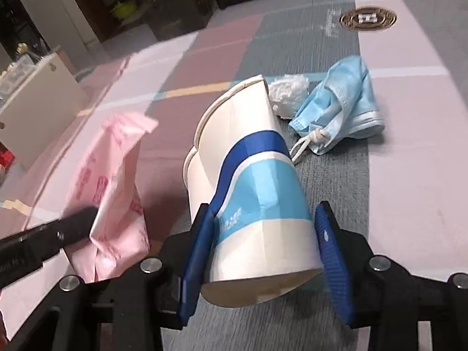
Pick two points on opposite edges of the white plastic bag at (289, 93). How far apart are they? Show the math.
Actual size ≈ 3.9 cm
Opposite edges: (289, 75), (289, 118)
Size in the image = 118 − 75 = 43 px
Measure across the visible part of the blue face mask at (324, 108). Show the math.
Actual size ≈ 7.2 cm
Opposite edges: (290, 121), (373, 91)
Size in the image = √((373 − 290)² + (121 − 91)²) = 88 px
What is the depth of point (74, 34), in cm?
229.9
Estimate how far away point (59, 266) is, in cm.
22.5
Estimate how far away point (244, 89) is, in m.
0.13
